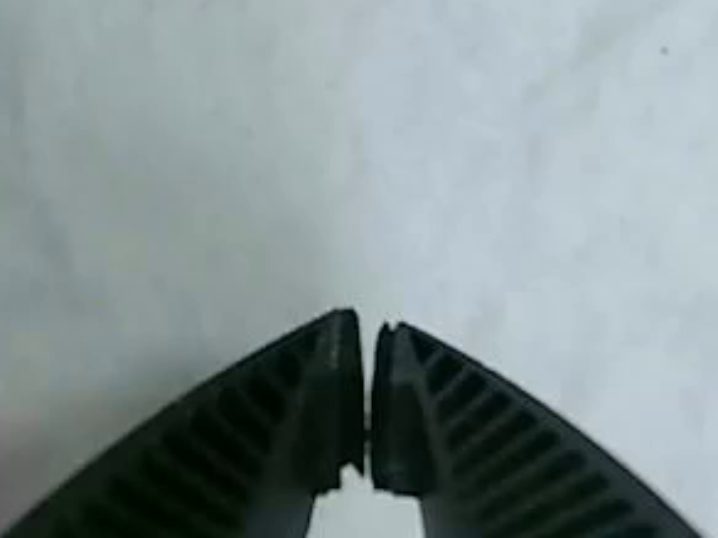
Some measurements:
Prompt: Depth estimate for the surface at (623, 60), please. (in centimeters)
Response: 13.4 cm

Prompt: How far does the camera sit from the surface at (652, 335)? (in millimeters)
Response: 135 mm

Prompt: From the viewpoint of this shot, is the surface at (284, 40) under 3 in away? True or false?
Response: false

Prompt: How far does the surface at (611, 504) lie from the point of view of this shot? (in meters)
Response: 0.095 m

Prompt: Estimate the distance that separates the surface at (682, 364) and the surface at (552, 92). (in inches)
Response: 1.5 in

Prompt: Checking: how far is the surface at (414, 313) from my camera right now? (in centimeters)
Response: 13.1 cm

